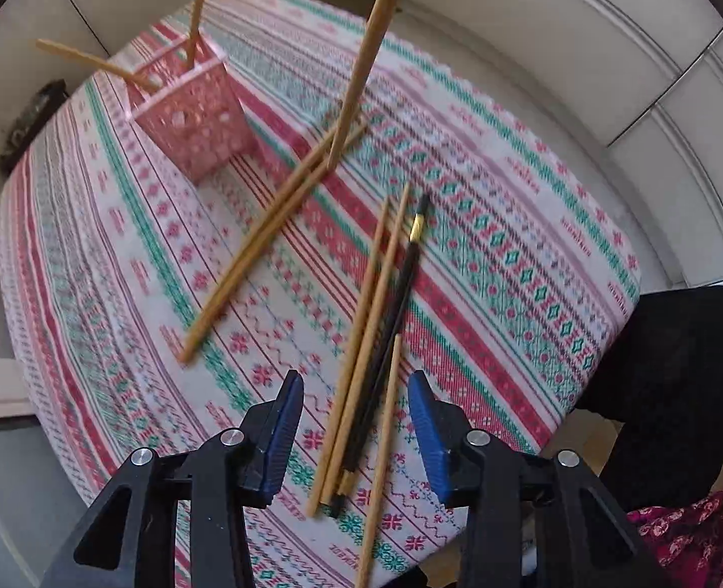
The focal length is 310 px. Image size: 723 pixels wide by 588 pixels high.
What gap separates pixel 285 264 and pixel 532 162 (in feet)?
0.75

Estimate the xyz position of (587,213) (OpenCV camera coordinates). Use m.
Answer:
(0.205, -0.075, 0.221)

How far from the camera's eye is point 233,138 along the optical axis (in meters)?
0.20

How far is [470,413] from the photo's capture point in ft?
0.64

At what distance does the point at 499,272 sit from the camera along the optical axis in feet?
0.70

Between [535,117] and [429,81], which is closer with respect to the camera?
[429,81]

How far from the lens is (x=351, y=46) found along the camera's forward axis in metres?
0.26

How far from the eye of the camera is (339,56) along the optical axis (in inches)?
10.10

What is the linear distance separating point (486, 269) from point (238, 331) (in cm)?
18.4

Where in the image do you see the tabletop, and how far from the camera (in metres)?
(509, 256), 0.215 metres

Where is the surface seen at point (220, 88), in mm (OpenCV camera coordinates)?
(-89, -132, 151)

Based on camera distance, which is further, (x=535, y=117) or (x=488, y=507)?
(x=535, y=117)

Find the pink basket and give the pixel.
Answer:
(192,121)

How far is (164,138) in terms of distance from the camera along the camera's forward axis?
6.14 inches

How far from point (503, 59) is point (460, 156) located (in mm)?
702

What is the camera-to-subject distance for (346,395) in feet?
0.65

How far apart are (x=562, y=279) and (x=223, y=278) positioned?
261 millimetres

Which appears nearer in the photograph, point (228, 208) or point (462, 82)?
point (228, 208)

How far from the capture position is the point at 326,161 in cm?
22.6
